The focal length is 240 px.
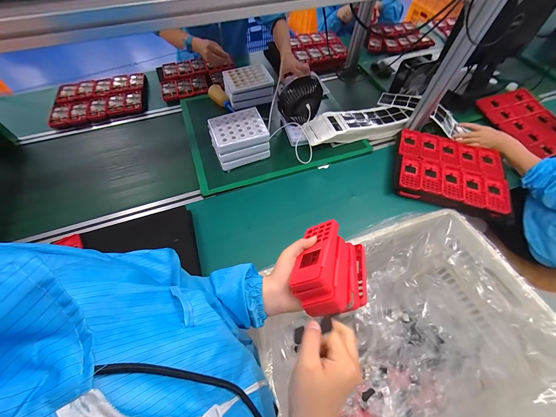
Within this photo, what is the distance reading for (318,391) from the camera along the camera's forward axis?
9.82 inches

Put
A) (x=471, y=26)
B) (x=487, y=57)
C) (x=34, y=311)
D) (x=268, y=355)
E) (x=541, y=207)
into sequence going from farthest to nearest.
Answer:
(x=487, y=57) > (x=541, y=207) > (x=471, y=26) > (x=268, y=355) > (x=34, y=311)

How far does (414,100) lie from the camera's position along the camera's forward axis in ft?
2.921

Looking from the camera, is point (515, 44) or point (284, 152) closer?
point (284, 152)

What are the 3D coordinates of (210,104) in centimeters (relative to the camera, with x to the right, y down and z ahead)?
(-26.4, -41.0, 93.5)

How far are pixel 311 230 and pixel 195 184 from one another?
0.477m

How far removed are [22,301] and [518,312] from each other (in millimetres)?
851

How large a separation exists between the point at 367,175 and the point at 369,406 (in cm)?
67.7

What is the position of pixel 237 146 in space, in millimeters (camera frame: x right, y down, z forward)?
(-123, -185, 714)

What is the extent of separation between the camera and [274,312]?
35.9cm

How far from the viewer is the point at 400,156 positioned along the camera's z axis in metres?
0.790

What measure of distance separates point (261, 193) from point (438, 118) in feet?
2.335

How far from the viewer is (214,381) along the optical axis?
208 millimetres

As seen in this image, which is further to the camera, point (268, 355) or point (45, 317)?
point (268, 355)

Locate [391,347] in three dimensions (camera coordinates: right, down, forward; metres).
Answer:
(0.327, 0.400, 0.688)

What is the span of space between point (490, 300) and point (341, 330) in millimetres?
549

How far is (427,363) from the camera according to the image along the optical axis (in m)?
0.744

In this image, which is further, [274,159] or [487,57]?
[487,57]

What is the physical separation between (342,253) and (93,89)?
3.760 feet

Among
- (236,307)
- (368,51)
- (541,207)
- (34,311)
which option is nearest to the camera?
(34,311)

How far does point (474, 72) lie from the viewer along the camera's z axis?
3.087ft

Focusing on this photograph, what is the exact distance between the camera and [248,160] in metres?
0.772

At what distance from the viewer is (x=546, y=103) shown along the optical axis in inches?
39.74
